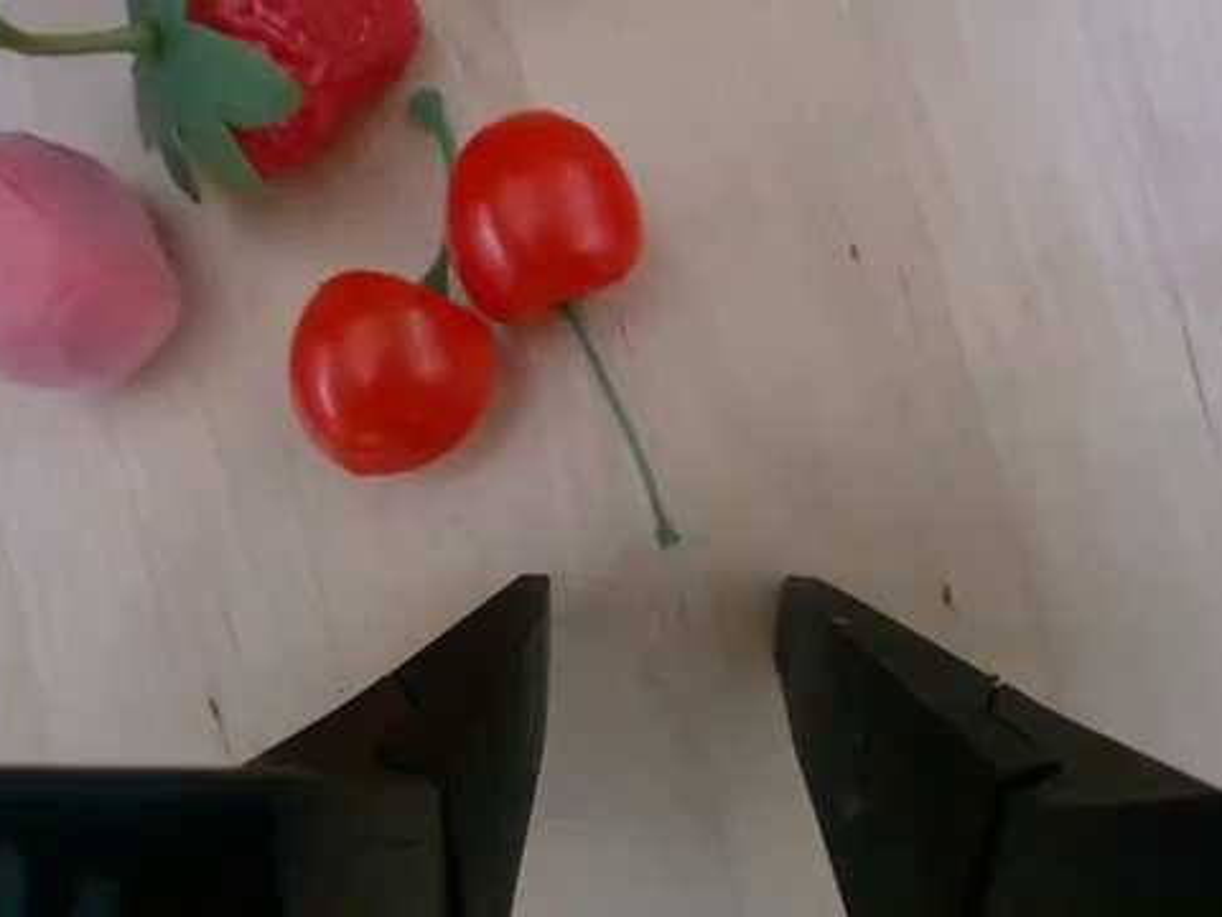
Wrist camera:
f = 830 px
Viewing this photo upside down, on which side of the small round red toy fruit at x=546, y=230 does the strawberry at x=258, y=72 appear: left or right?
Right.

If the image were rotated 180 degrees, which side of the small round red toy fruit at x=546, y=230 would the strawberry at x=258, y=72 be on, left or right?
Right.

